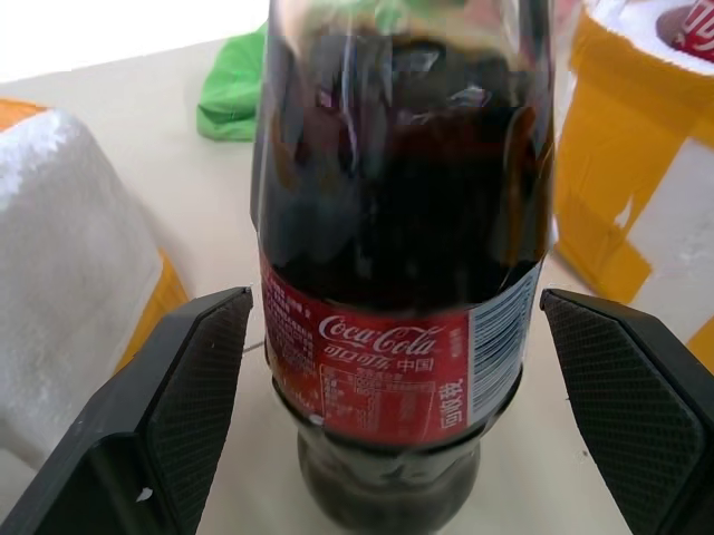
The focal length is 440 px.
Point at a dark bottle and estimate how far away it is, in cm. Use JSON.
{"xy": [393, 348], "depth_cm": 6.2}
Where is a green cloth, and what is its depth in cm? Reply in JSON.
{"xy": [231, 86], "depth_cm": 33.8}
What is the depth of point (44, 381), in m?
0.11
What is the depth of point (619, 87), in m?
0.15
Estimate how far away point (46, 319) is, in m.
0.11
